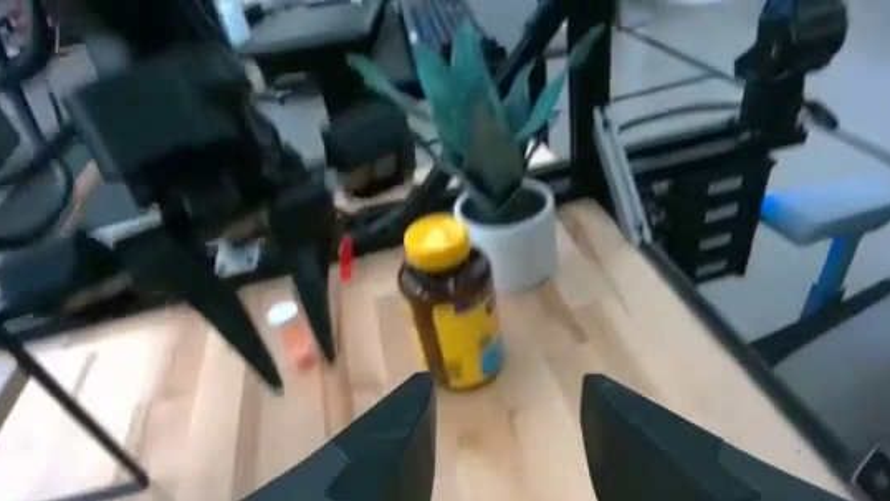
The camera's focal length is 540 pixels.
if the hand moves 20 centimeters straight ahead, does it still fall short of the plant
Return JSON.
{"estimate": true}

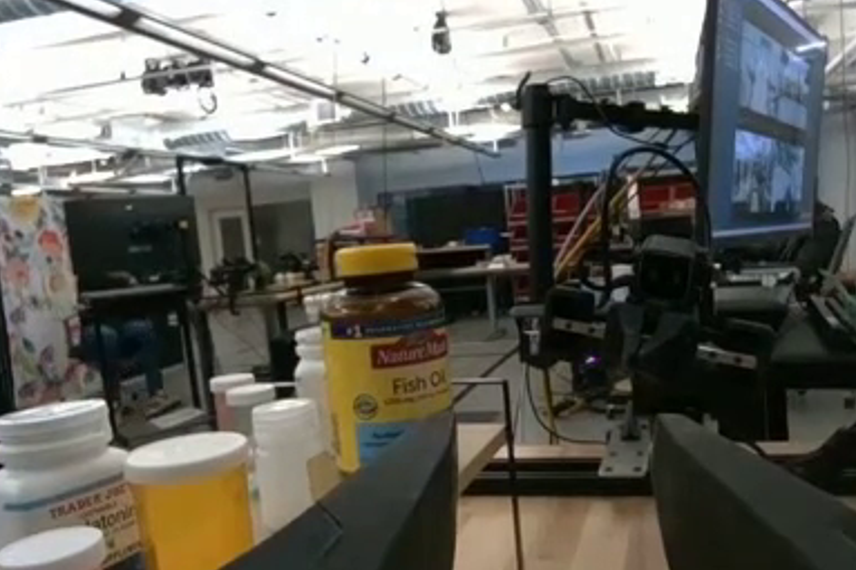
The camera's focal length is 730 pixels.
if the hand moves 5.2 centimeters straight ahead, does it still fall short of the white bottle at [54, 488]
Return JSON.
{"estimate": true}

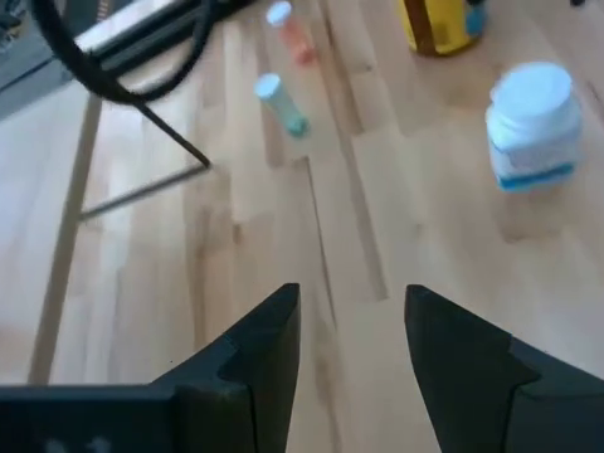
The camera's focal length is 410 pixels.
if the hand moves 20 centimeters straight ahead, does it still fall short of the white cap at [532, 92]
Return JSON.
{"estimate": false}

